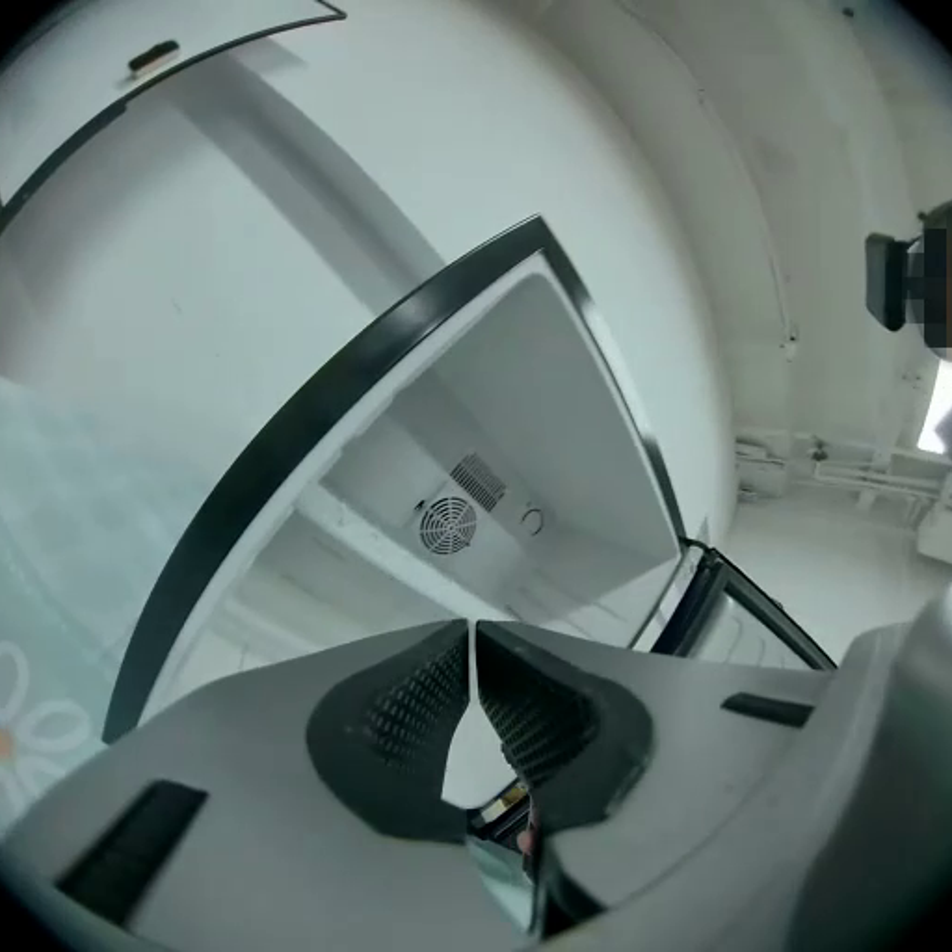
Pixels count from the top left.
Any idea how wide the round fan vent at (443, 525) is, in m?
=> About 0.076 m across.
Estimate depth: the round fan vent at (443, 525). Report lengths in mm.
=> Roughly 359 mm from the viewpoint.
